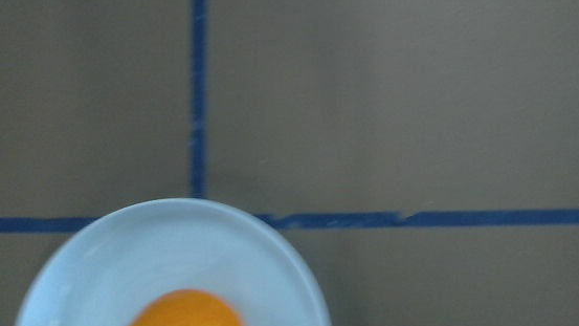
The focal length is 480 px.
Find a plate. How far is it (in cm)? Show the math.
Location: (150, 248)
Opposite edges: (36, 278), (313, 278)
Apparent span = 313 - 36 = 277 px
Physical span ≈ 18.1 cm
Distance = focal length × physical span / apparent span = 480 × 18.1 / 277 = 31.4 cm
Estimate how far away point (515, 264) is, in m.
0.322
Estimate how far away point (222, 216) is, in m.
0.318
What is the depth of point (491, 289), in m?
0.322
